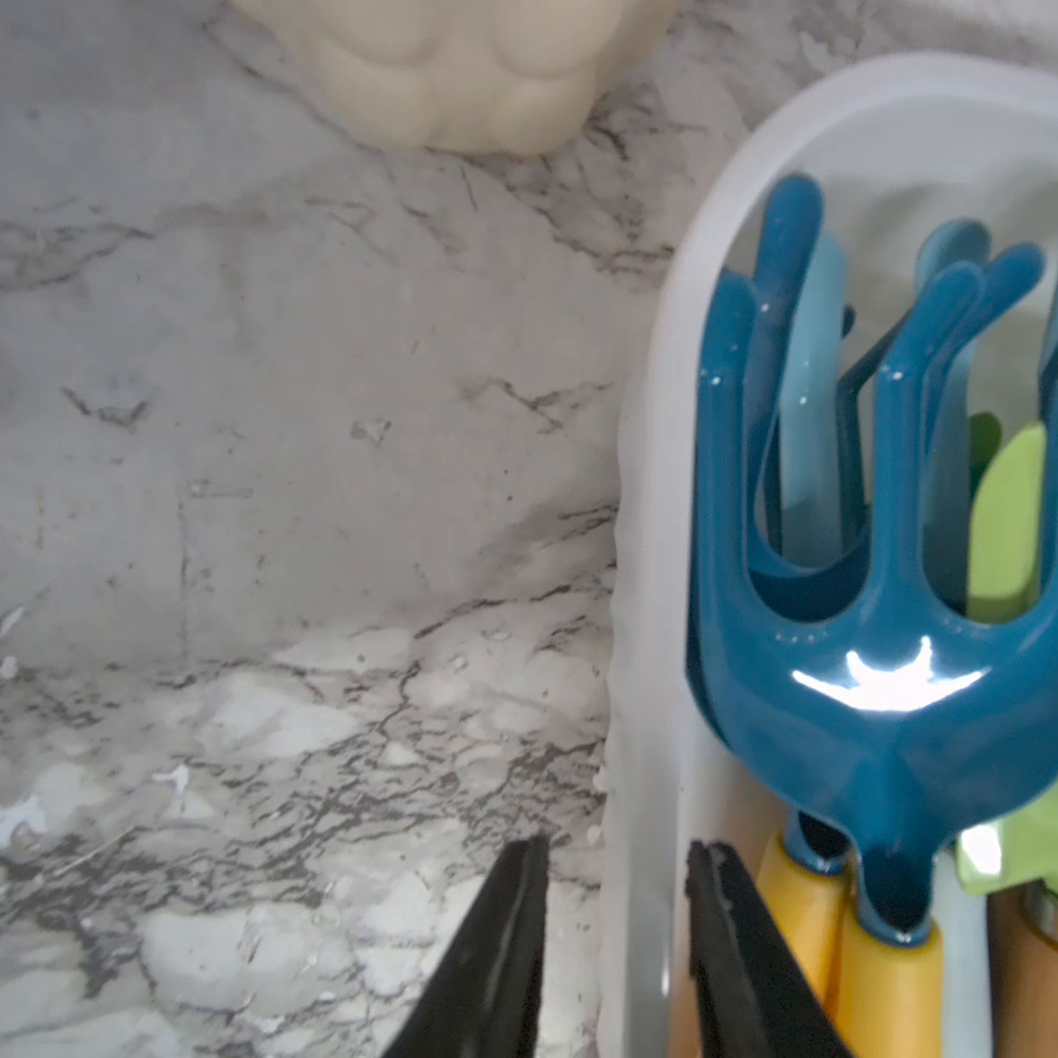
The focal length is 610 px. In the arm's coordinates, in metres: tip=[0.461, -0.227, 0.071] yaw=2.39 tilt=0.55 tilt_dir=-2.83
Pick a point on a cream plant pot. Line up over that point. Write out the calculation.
Cream plant pot: pixel (442, 64)
Going straight down, the gripper lands at: (616, 872)
Offset right in the image ≈ -0.026 m
Offset up in the image ≈ 0.123 m
Image right, in the arm's axes = (cos(yaw), sin(yaw)) = (cos(2.39), sin(2.39)) = (-0.731, 0.683)
Image up, in the arm's axes = (-sin(yaw), cos(yaw)) = (-0.683, -0.731)
Move = offset right × image right + offset up × image up = -0.026 × (-0.731, 0.683) + 0.123 × (-0.683, -0.731) = (-0.065, -0.108) m
Goal = tip + move = (0.461, -0.227) + (-0.065, -0.108) = (0.396, -0.335) m
Distance to move = √((-0.065)² + (-0.108)²) = 0.126 m
Lined up already (within 0.02 m)? 0.126 ≥ 0.02, so no
